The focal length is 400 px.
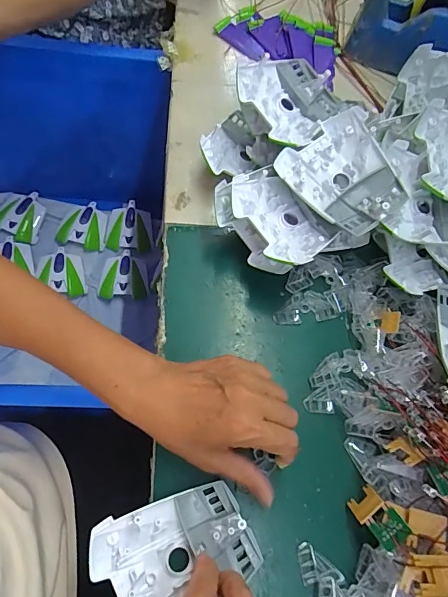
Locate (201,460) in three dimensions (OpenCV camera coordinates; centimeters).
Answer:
(-1.6, 12.1, 29.9)

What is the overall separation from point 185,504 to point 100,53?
574mm

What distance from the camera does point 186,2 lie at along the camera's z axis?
0.556m

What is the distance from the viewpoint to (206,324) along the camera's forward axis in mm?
383

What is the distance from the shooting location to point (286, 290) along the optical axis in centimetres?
40.0

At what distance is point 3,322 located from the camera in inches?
11.90

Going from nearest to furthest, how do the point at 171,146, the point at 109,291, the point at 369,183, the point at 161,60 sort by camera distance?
the point at 369,183
the point at 171,146
the point at 161,60
the point at 109,291

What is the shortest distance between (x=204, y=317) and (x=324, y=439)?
0.153 m

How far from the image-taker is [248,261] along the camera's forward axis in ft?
1.261

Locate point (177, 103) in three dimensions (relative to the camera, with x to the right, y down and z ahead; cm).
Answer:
(-5.6, -23.6, 48.7)

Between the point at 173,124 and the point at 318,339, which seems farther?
the point at 173,124

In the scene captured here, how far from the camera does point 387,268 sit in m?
0.393

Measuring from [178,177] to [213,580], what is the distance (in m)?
0.362

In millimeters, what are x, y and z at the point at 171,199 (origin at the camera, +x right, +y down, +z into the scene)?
(-55, -105, 426)

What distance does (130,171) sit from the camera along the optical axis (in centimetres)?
79.0

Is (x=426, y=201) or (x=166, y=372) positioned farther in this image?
(x=426, y=201)

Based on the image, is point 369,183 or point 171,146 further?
point 171,146

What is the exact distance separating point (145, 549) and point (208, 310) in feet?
0.660

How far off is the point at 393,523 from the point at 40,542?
0.978 feet

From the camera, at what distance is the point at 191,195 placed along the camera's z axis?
432mm

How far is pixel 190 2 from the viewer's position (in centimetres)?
55.7

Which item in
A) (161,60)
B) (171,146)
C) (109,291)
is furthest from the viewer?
(109,291)
